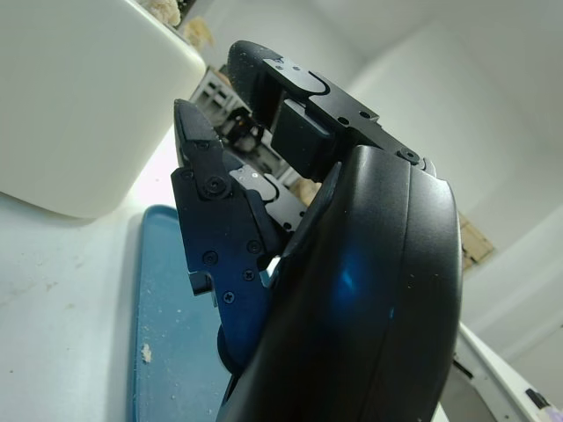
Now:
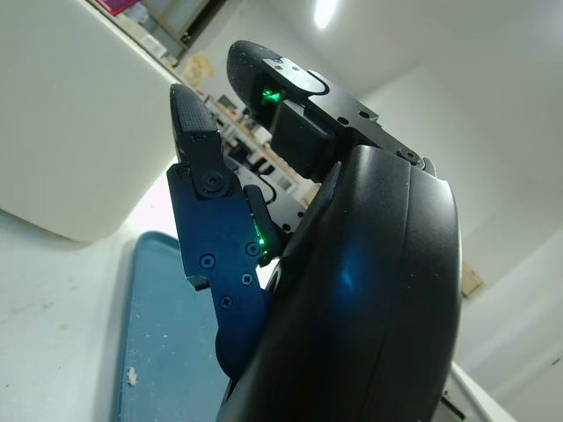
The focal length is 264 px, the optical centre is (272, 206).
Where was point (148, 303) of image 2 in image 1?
[158, 279]
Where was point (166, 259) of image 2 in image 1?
[175, 233]
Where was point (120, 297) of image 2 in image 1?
[129, 273]
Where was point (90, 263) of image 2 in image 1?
[94, 239]
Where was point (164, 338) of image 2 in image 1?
[178, 314]
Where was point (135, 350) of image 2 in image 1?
[148, 326]
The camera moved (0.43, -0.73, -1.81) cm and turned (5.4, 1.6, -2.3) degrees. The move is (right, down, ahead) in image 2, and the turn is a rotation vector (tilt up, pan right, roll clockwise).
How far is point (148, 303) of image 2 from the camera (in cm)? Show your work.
Same point in image 1: (158, 279)
Lens distortion: small
Without the rotation = (158, 279) rotated by (-5.4, -1.6, 2.3) degrees = (142, 303)
Disparity in x = 142 - 148 = -6 px, too small to triangulate
Depth ≈ 21.8 cm
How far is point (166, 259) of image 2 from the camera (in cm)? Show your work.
Same point in image 1: (175, 233)
Lens distortion: small
Without the rotation = (175, 233) rotated by (-5.4, -1.6, 2.3) degrees = (164, 255)
Disparity in y = 255 - 259 = -4 px, too small to triangulate
Depth ≈ 26.8 cm
